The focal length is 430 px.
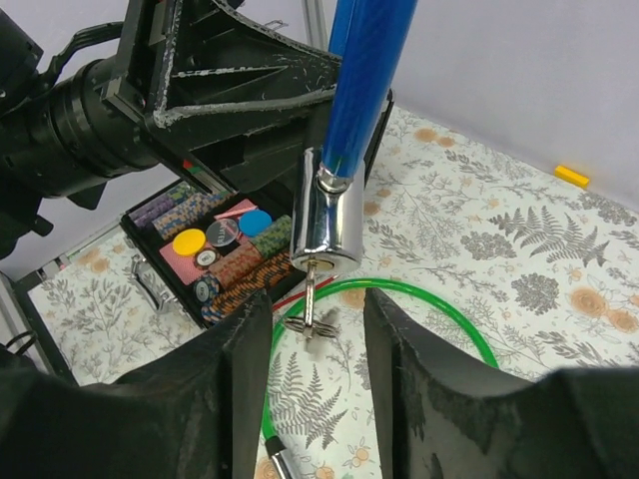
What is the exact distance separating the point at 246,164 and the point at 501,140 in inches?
25.38

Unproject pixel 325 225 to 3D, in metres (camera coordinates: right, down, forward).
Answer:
(0.002, -0.005, 0.137)

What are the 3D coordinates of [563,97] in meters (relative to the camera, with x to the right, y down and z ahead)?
(0.344, -0.200, 0.605)

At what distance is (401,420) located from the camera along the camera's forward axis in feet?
0.260

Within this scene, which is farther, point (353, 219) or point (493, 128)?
point (493, 128)

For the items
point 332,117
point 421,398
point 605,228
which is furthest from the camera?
point 605,228

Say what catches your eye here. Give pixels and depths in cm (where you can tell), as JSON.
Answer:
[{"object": "key", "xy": [312, 317]}, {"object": "lock barrel", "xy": [328, 222], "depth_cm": 13.7}]

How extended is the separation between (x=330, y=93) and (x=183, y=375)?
120 mm

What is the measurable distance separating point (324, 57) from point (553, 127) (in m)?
0.594

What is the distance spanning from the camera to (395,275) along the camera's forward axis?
59.0 centimetres

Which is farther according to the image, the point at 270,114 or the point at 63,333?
the point at 63,333

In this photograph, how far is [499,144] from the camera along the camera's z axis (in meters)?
0.731

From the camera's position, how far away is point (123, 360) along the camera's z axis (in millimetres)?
560

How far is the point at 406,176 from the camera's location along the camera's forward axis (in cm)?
71.4

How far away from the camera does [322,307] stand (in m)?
0.572

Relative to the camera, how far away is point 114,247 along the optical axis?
694mm

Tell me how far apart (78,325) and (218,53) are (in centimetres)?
54.3

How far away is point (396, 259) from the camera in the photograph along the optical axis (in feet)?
1.990
